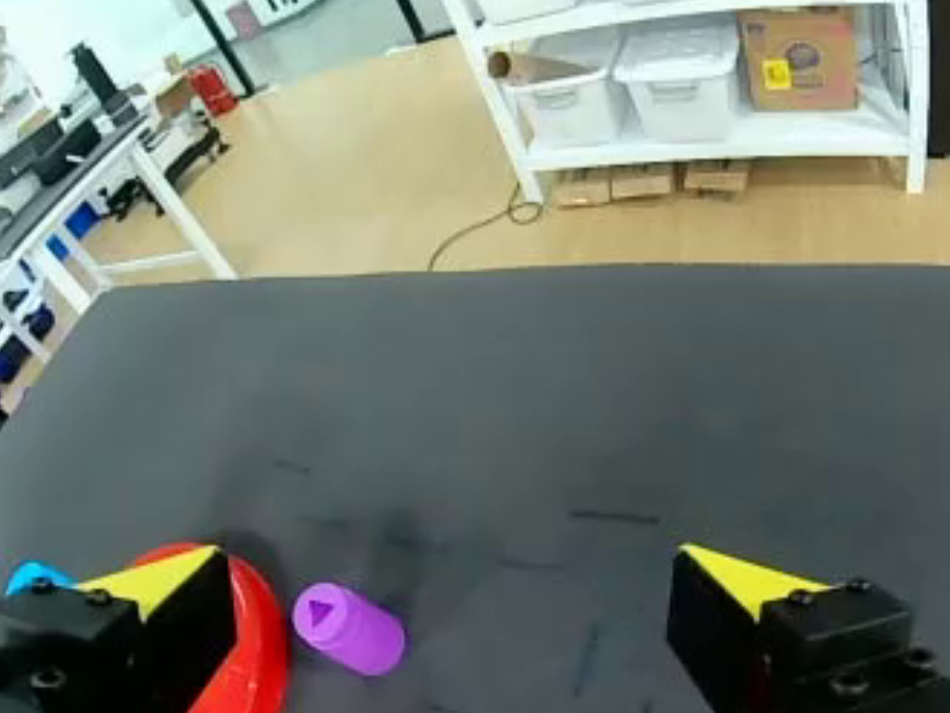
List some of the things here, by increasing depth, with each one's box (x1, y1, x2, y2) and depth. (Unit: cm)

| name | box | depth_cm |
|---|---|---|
| purple cup | [292, 583, 407, 675] | 24.8 |
| white metal shelf | [528, 84, 910, 170] | 120.1 |
| cardboard box | [739, 9, 858, 113] | 123.0 |
| white plastic storage bin | [615, 17, 739, 141] | 125.9 |
| cardboard box | [684, 159, 751, 196] | 139.2 |
| white plastic storage bin | [505, 29, 629, 147] | 144.3 |
| cardboard box | [609, 162, 676, 202] | 152.0 |
| cardboard box | [549, 167, 612, 208] | 159.3 |

